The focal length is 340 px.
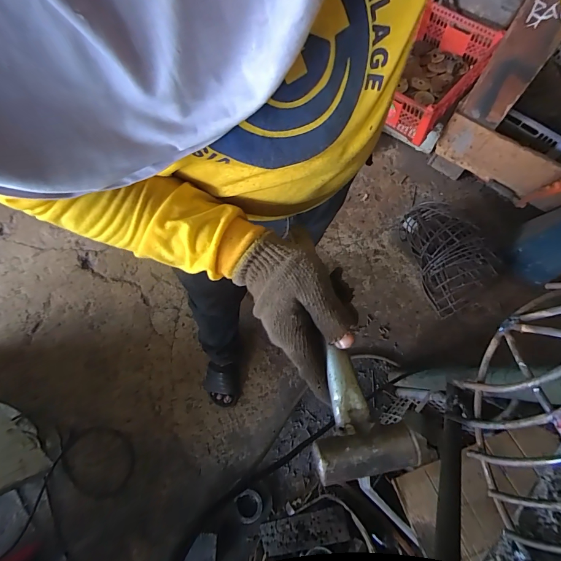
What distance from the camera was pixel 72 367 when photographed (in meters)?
1.122

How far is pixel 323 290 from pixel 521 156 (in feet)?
3.658

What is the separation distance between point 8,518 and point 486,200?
73.77 inches

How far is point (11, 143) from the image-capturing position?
190 millimetres

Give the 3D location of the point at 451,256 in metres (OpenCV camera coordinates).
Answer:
(0.563, -0.078, 1.129)

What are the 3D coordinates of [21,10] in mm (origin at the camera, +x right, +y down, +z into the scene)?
(-113, -118, 150)

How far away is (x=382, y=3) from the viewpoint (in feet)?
0.733

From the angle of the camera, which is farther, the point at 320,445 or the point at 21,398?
the point at 21,398

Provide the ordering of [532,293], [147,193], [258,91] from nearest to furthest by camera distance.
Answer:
[258,91], [147,193], [532,293]

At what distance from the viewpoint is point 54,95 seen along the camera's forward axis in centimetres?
19.3

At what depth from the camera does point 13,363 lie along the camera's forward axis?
3.690 ft

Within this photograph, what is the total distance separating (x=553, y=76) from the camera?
1.197m

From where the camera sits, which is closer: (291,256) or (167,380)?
(291,256)

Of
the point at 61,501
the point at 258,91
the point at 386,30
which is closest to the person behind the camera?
the point at 258,91

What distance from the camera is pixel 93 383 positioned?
1.142m

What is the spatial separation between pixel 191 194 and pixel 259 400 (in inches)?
35.89

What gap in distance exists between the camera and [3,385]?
42.22 inches

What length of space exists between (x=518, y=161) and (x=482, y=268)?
34.9cm

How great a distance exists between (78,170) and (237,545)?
3.546 feet

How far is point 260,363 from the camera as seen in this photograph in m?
1.131

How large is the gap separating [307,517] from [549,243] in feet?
3.448

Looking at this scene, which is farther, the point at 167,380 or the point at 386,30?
the point at 167,380

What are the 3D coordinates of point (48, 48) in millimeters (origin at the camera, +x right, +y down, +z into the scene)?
(-114, -113, 168)
